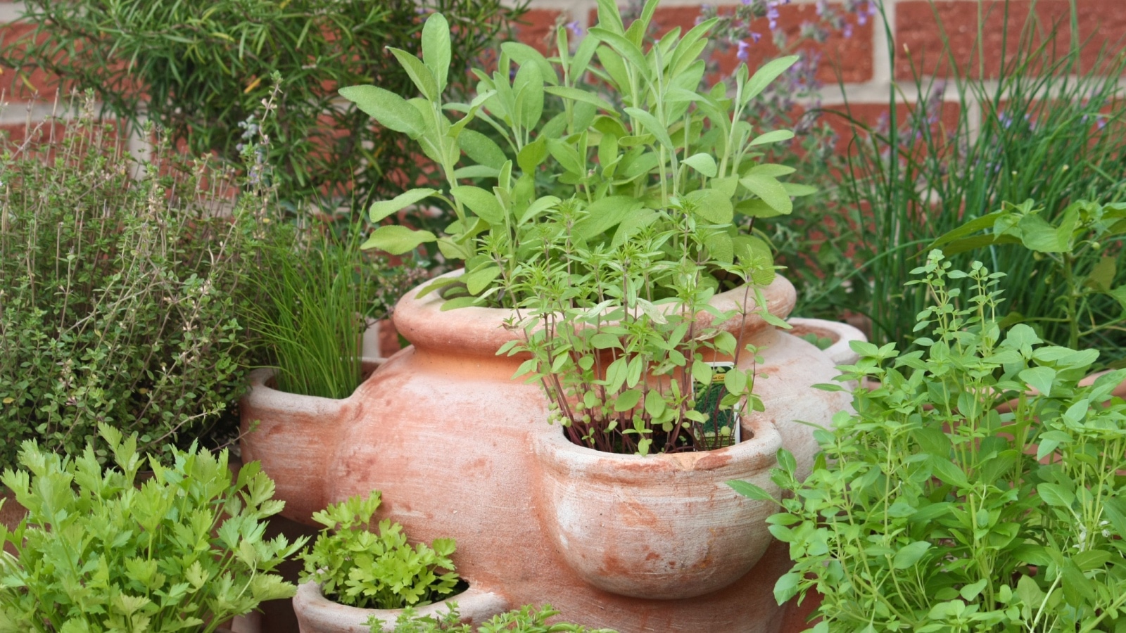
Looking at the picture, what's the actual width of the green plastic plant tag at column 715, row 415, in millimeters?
29

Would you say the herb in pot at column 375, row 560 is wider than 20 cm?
No

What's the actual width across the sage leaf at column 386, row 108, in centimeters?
2

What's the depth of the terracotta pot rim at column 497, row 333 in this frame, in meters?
1.05

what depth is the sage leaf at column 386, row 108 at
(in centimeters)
110

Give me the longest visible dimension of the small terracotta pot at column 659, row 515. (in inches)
6

